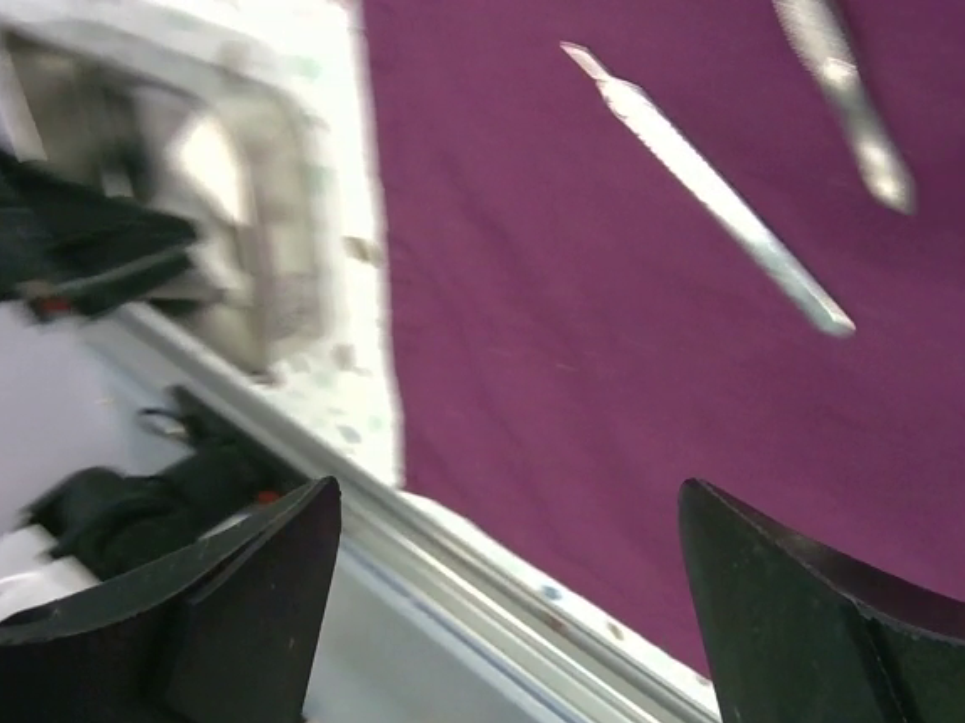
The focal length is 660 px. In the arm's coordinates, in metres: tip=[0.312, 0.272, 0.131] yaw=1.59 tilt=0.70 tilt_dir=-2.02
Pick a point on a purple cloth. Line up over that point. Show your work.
Purple cloth: at (595, 352)
Going straight down, the gripper lands at: (717, 314)
Offset right in the image: about -0.048 m
Offset up in the image: about -0.029 m
Image right, in the arm's axes = (cos(yaw), sin(yaw)) = (cos(1.59), sin(1.59)) = (-0.019, 1.000)
Image up, in the arm's axes = (-sin(yaw), cos(yaw)) = (-1.000, -0.019)
Move = offset right * image right + offset up * image up = -0.048 * (-0.019, 1.000) + (-0.029) * (-1.000, -0.019) = (0.030, -0.047) m
New position = tip + move = (0.312, 0.272) + (0.030, -0.047) = (0.342, 0.225) m
Length of the move = sqrt(0.030^2 + (-0.047)^2) = 0.056 m
Lined up already (within 0.02 m)? 0.056 >= 0.02, so no
